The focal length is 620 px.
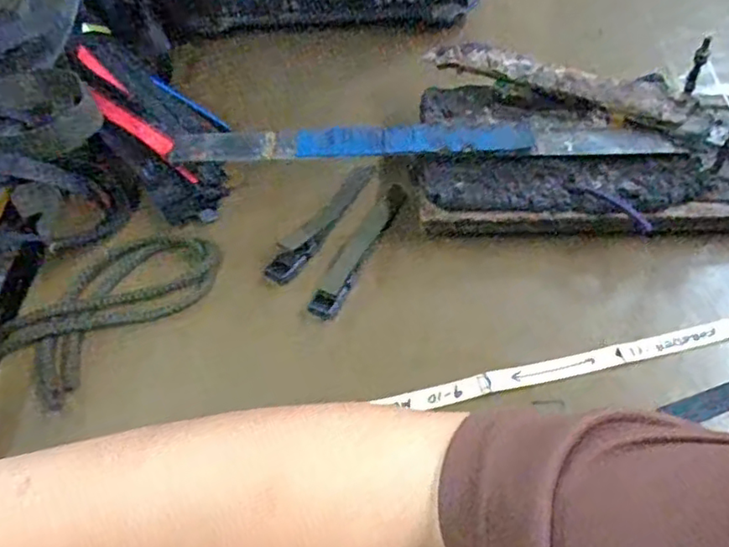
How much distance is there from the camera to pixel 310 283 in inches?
19.69

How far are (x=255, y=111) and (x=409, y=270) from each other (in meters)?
0.332

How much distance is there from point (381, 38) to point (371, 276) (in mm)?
338

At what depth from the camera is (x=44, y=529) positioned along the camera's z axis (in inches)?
8.88

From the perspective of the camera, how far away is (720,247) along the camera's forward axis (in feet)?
1.521

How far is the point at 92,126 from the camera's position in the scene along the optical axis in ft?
1.752

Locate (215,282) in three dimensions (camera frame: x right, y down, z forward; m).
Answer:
(-0.121, 0.007, 0.511)

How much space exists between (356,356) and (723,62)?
51.1cm

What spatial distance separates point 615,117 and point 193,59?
1.431 feet

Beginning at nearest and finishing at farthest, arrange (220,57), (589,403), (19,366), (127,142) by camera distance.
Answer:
1. (589,403)
2. (19,366)
3. (127,142)
4. (220,57)

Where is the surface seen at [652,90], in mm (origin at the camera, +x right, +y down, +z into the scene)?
(232, -148, 481)

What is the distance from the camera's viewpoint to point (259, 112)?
719mm

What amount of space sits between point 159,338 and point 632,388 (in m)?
0.354

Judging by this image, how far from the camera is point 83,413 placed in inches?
17.74

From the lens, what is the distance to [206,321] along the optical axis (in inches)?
19.20

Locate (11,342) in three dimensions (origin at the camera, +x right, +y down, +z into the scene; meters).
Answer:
(-0.271, 0.053, 0.492)

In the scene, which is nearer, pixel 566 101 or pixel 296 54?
pixel 566 101

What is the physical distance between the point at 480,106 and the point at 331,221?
0.559 ft

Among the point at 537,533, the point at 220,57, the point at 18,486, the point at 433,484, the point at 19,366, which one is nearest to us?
the point at 537,533

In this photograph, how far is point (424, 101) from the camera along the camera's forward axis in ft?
1.855

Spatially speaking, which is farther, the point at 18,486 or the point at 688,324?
the point at 688,324

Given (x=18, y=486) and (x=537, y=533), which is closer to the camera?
(x=537, y=533)

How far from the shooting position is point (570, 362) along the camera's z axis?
442mm
